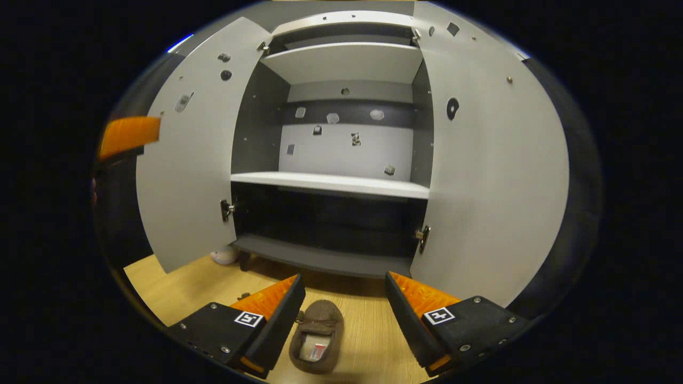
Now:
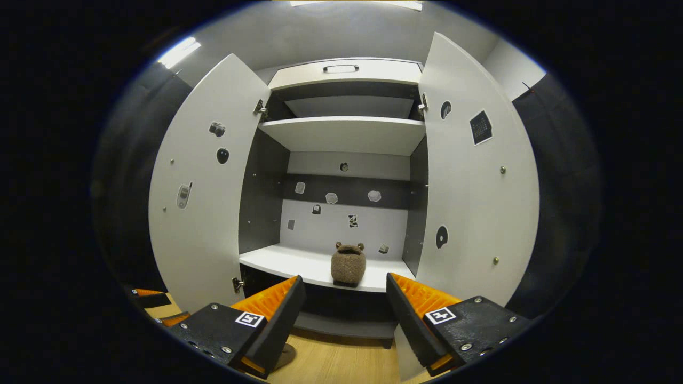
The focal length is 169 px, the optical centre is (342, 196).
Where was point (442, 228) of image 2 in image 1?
[448, 103]
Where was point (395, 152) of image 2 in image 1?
[396, 79]
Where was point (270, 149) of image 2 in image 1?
[271, 81]
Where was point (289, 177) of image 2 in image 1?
[289, 106]
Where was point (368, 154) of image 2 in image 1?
[369, 82]
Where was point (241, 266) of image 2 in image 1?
[232, 185]
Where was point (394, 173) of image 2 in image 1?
[396, 97]
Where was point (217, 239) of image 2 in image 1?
[210, 149]
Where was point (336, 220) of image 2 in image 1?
[338, 139]
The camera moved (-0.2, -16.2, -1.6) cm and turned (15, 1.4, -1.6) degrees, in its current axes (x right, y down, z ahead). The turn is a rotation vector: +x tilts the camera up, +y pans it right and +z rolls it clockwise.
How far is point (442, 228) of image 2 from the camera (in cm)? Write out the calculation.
Same point in image 1: (448, 103)
Lens distortion: too large to triangulate
Estimated depth ≈ 23.5 cm
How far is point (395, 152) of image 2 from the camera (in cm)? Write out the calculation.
Same point in image 1: (396, 79)
Lens distortion: too large to triangulate
Estimated depth ≈ 58.5 cm
